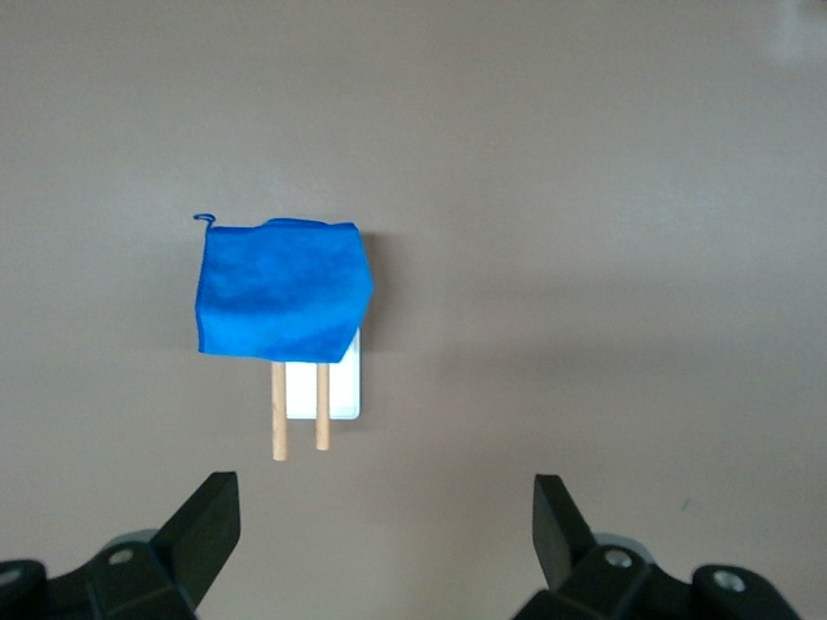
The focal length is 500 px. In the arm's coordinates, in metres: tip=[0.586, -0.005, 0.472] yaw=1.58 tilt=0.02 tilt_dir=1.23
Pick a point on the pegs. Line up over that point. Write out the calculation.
Pegs: pixel (278, 410)
Where the gripper would land: (401, 328)
Offset right in the picture ≈ -0.128 m
Offset up in the picture ≈ -0.067 m
Picture right, in the arm's axes = (cos(yaw), sin(yaw)) = (cos(1.58), sin(1.58)) = (-0.009, 1.000)
Picture up, in the arm's axes = (-sin(yaw), cos(yaw)) = (-1.000, -0.009)
Move = offset right × picture right + offset up × picture up = -0.128 × (-0.009, 1.000) + (-0.067) × (-1.000, -0.009) = (0.068, -0.127) m
New position = tip + move = (0.586, -0.005) + (0.068, -0.127) = (0.654, -0.132) m
Length of the move = √(0.068² + (-0.127)²) = 0.144 m
Lined up before moving (within 0.02 m)? 0.144 ≥ 0.02, so no
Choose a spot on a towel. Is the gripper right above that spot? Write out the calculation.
Towel: pixel (283, 287)
Where the gripper would land: (401, 328)
Offset right in the picture ≈ -0.108 m
Offset up in the picture ≈ 0.061 m
Picture right, in the arm's axes = (cos(yaw), sin(yaw)) = (cos(1.58), sin(1.58)) = (-0.009, 1.000)
Picture up, in the arm's axes = (-sin(yaw), cos(yaw)) = (-1.000, -0.009)
Move = offset right × picture right + offset up × picture up = -0.108 × (-0.009, 1.000) + 0.061 × (-1.000, -0.009) = (-0.060, -0.109) m
New position = tip + move = (0.586, -0.005) + (-0.060, -0.109) = (0.526, -0.114) m
Length of the move = √((-0.060)² + (-0.109)²) = 0.124 m
Lined up (within 0.02 m)? 0.124 ≥ 0.02, so no
